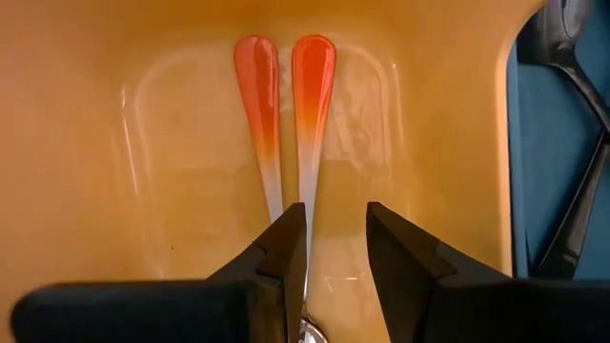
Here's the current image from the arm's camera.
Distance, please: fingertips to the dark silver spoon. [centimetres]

Around 12.0 centimetres.

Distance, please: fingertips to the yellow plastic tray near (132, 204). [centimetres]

Around 8.2 centimetres.

